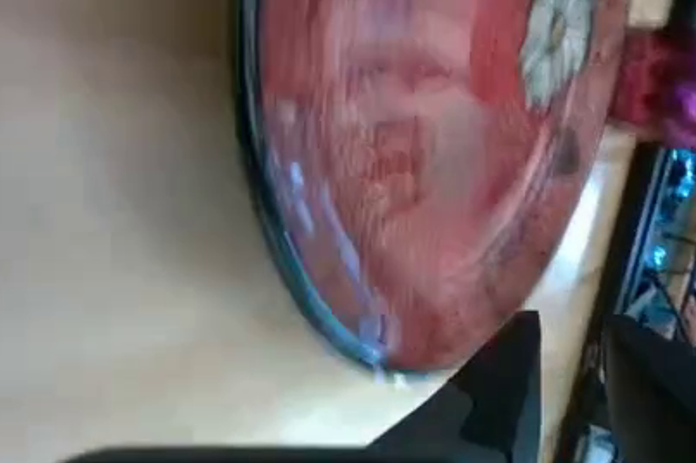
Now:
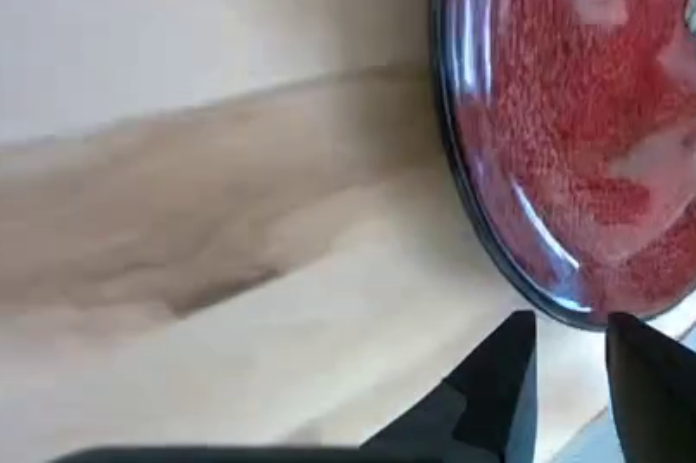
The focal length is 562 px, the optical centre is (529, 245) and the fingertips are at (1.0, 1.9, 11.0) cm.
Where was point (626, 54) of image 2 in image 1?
[463, 66]
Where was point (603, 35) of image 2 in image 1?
[447, 33]
